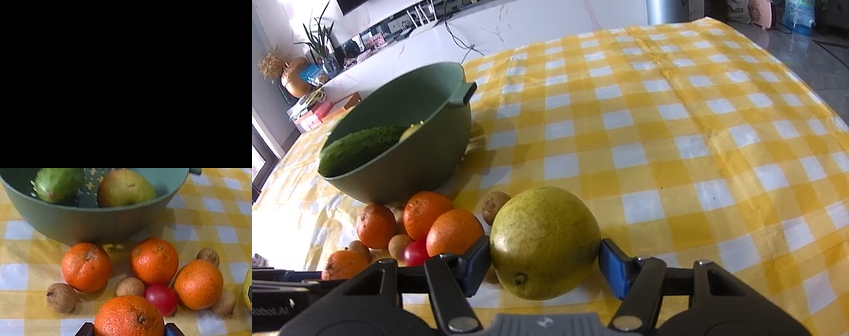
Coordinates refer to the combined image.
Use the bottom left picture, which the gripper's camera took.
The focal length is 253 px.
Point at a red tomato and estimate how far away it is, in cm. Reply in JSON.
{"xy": [161, 298], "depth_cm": 21.2}
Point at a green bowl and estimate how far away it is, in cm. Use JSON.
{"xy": [90, 219], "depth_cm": 18.3}
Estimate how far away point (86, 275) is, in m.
0.201
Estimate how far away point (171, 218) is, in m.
0.296
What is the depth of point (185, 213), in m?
0.306
